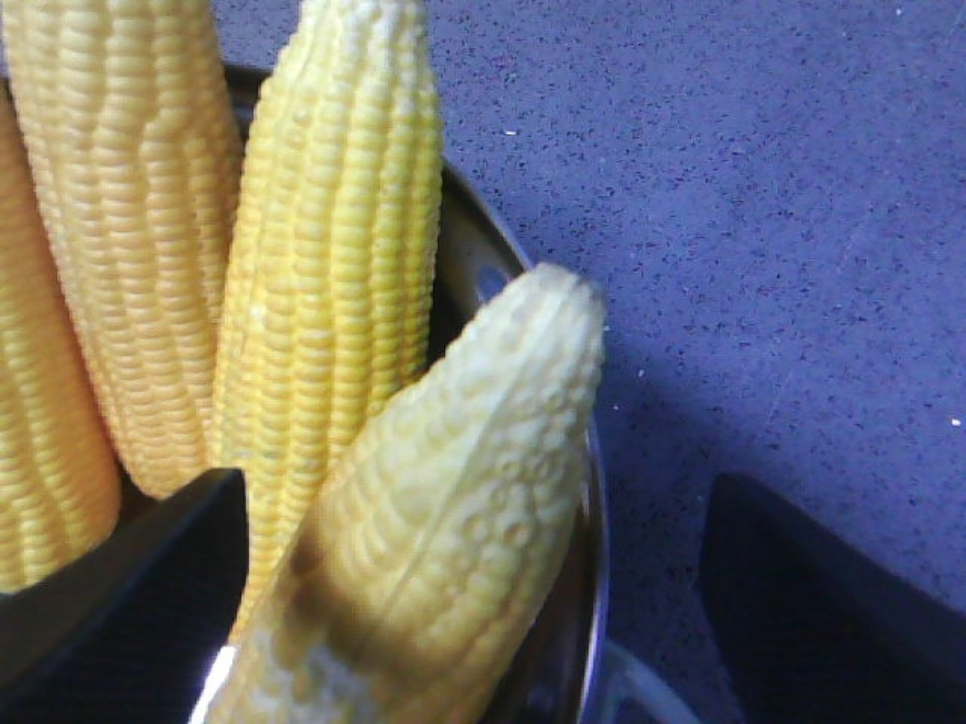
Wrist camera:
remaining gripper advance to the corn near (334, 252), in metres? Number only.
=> 0.050
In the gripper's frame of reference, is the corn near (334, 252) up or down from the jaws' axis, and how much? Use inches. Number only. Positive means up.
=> 1.3
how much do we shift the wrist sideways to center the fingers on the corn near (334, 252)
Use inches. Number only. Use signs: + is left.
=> 1.2
